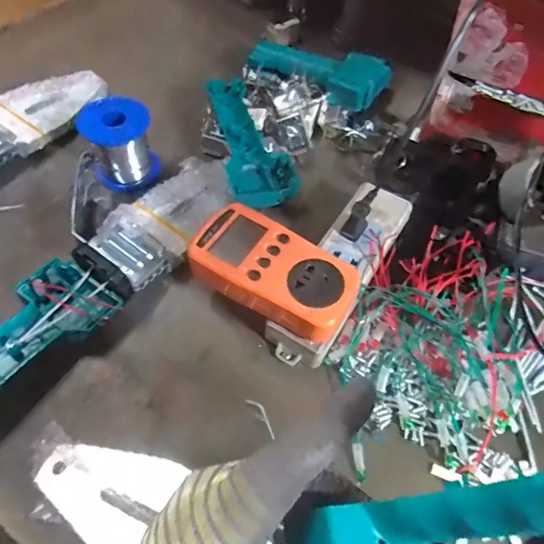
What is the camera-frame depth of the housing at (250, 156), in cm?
46.5
